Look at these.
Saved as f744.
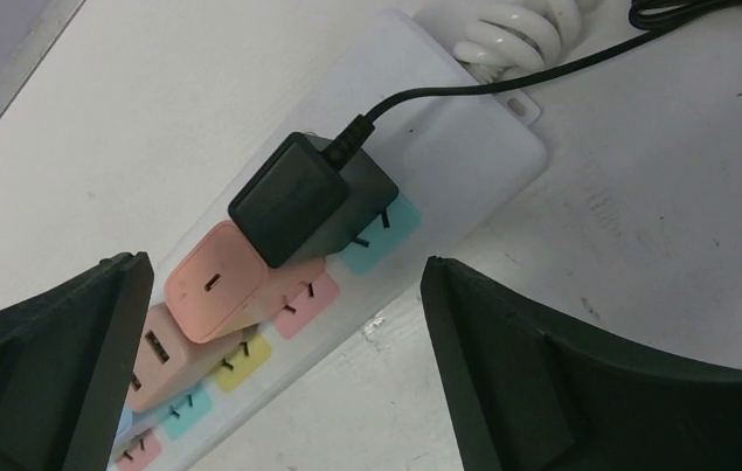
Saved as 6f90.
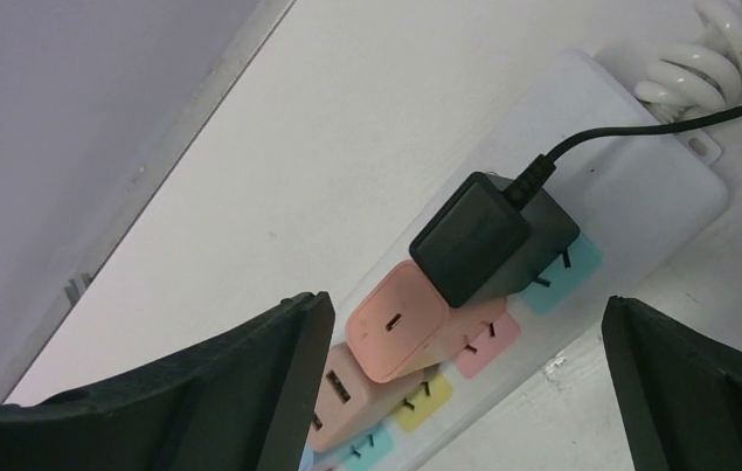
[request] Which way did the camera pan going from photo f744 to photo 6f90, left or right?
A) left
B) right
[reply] A
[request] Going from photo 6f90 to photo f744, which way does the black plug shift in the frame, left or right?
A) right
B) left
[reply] B
